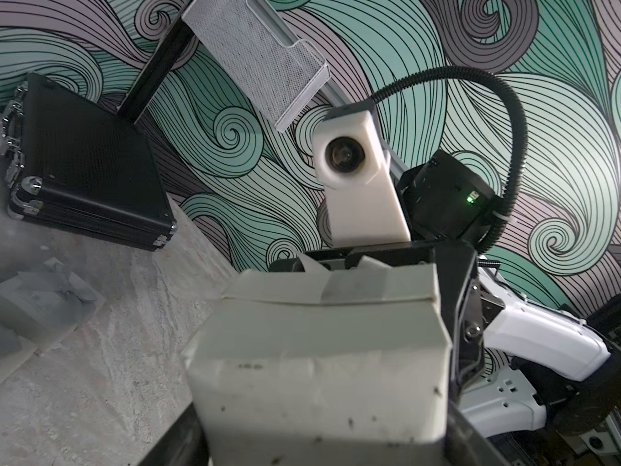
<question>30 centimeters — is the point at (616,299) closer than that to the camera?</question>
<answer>no</answer>
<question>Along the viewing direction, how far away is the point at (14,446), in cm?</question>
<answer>26.6 centimeters</answer>
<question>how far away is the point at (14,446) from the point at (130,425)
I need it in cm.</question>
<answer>9.6 centimeters</answer>
